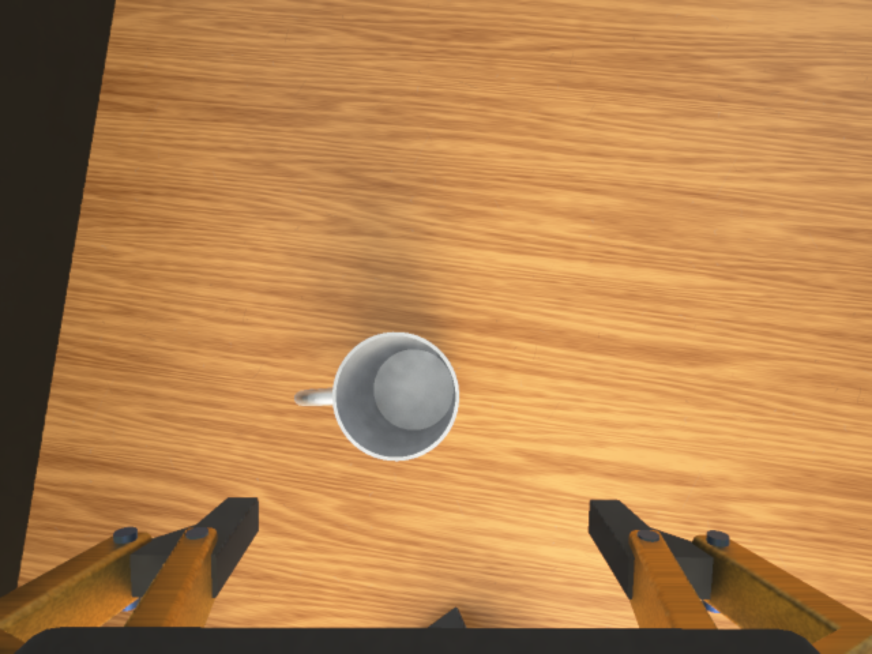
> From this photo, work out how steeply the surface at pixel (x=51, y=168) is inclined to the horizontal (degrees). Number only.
90
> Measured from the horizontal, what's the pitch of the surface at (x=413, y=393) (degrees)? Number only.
0
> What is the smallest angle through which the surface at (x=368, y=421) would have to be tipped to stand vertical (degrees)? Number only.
5
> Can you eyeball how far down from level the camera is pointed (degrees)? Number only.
84
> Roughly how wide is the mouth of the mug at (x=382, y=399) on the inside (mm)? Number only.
75
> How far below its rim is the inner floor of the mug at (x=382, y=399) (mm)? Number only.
86
